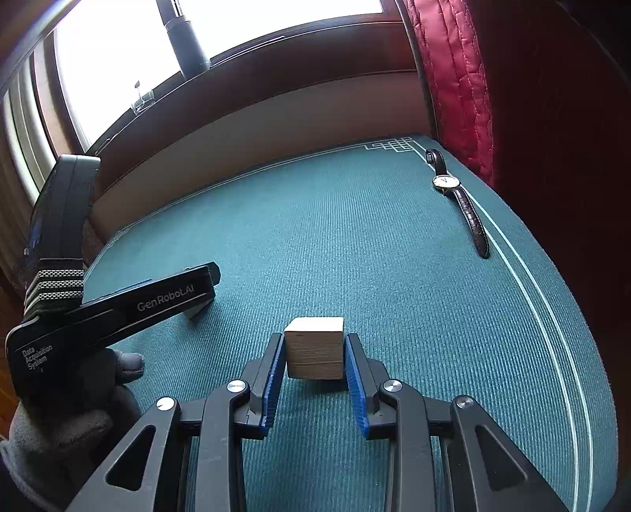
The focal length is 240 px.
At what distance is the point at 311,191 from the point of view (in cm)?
27.9

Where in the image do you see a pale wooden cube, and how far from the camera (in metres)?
(314, 347), 0.115 metres

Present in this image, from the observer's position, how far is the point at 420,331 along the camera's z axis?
0.128m

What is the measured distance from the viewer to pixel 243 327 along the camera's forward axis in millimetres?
167

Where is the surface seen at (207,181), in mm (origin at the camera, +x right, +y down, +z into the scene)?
(-245, -214, 476)

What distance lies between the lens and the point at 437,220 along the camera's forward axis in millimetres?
186

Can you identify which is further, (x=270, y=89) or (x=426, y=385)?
(x=270, y=89)

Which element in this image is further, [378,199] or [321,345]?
[378,199]

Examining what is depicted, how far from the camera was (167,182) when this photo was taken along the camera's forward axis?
1.563 ft

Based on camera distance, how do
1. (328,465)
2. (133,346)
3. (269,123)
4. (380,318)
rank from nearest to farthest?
(328,465), (380,318), (133,346), (269,123)

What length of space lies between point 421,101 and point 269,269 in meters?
0.419

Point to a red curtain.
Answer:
[457,79]

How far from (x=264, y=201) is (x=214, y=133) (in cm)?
26.5

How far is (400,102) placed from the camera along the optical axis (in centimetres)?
34.5

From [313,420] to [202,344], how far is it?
4.12 inches

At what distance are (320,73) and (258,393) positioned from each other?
0.475 m

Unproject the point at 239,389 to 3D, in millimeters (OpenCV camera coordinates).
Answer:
(-26, 38, 74)

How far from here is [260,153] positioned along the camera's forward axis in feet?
1.425

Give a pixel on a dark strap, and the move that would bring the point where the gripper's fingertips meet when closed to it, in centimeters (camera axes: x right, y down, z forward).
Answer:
(458, 197), offset (12.0, -10.5, 4.6)

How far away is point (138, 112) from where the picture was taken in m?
0.356
